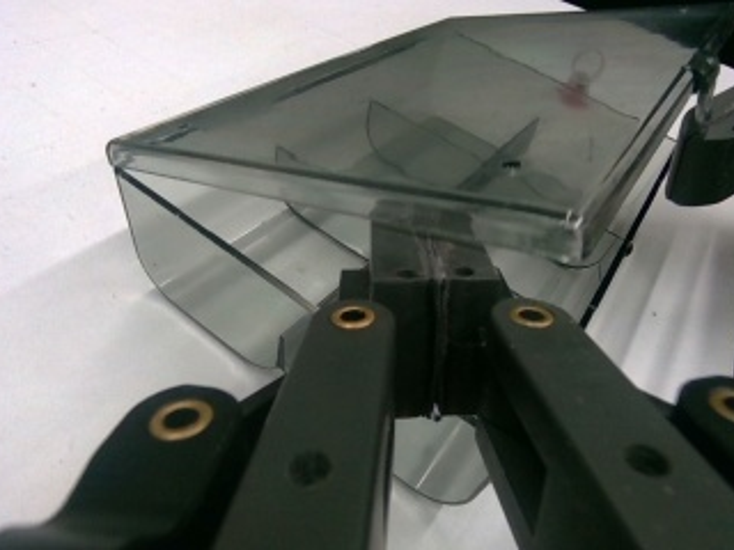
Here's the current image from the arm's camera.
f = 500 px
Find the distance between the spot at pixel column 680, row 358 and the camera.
18.4 cm or so.
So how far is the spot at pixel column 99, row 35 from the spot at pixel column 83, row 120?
I get 8.4 cm.
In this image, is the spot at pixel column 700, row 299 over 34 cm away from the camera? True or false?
False.
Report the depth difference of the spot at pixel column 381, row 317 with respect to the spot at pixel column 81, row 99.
That's about -15.2 cm.
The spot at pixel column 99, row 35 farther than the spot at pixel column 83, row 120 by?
The spot at pixel column 99, row 35 is 5.3 cm farther back.
